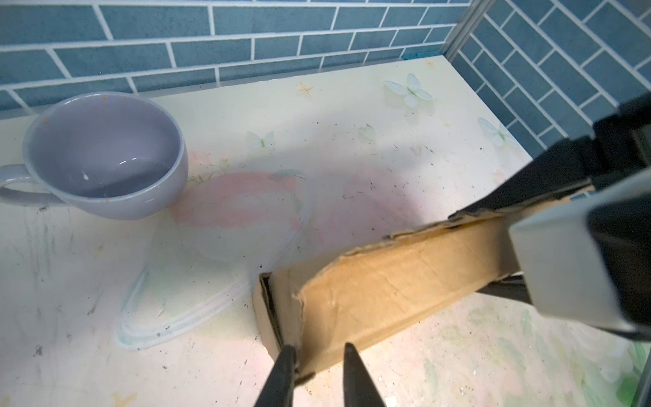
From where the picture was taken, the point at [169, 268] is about 26 cm away.
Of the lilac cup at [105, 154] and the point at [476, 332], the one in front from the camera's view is the lilac cup at [105, 154].
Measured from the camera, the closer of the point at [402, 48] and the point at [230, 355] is the point at [230, 355].
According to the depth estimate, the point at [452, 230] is 14 cm from the camera.
